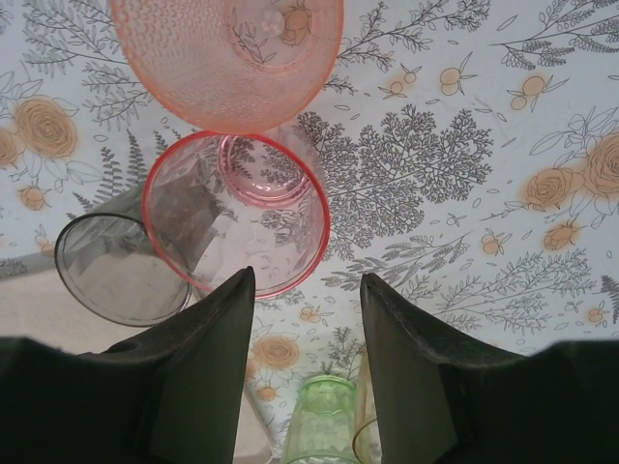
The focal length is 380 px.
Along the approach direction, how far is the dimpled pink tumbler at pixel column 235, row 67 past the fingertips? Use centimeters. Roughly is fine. 12 cm
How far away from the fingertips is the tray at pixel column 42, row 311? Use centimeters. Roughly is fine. 29 cm
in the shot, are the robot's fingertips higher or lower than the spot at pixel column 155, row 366 higher
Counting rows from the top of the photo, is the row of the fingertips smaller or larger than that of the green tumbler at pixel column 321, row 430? smaller
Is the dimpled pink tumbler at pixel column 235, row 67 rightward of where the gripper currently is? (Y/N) N
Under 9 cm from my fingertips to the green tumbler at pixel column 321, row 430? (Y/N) N
